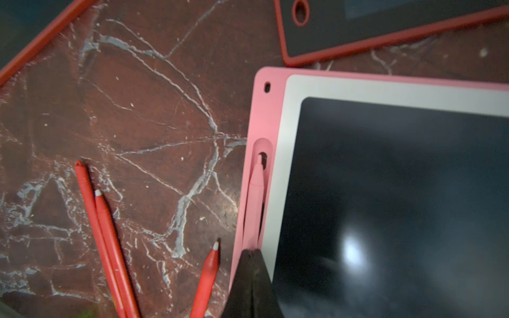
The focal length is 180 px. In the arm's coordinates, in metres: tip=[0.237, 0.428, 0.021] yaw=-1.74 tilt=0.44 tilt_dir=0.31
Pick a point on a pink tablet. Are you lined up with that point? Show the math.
Pink tablet: at (384, 216)
Going straight down, the gripper lands at: (254, 248)
Gap right in the picture ≈ 0.063 m
Gap up in the picture ≈ 0.026 m
Picture right, in the arm's axes = (cos(yaw), sin(yaw)) = (cos(-1.74), sin(-1.74)) = (-0.168, -0.986)
Picture up, in the arm's axes = (-sin(yaw), cos(yaw)) = (0.986, -0.168)
Move = gap right × picture right + gap up × picture up = 0.063 × (-0.168, -0.986) + 0.026 × (0.986, -0.168) = (0.015, -0.066) m
Goal = tip + move = (0.237, 0.428) + (0.015, -0.066) = (0.252, 0.362) m
Length of the move = √(0.015² + (-0.066)²) = 0.068 m
Lined up (within 0.02 m)? 0.068 ≥ 0.02, so no
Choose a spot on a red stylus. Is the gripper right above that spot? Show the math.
Red stylus: at (211, 264)
Going straight down, the gripper lands at: (254, 248)
Gap right in the picture ≈ -0.025 m
Gap up in the picture ≈ -0.011 m
Picture right, in the arm's axes = (cos(yaw), sin(yaw)) = (cos(-1.74), sin(-1.74)) = (-0.168, -0.986)
Picture up, in the arm's axes = (-sin(yaw), cos(yaw)) = (0.986, -0.168)
Move = gap right × picture right + gap up × picture up = -0.025 × (-0.168, -0.986) + (-0.011) × (0.986, -0.168) = (-0.007, 0.026) m
Goal = tip + move = (0.237, 0.428) + (-0.007, 0.026) = (0.230, 0.454) m
Length of the move = √((-0.007)² + 0.026²) = 0.027 m
Lined up (within 0.02 m)? 0.027 ≥ 0.02, so no
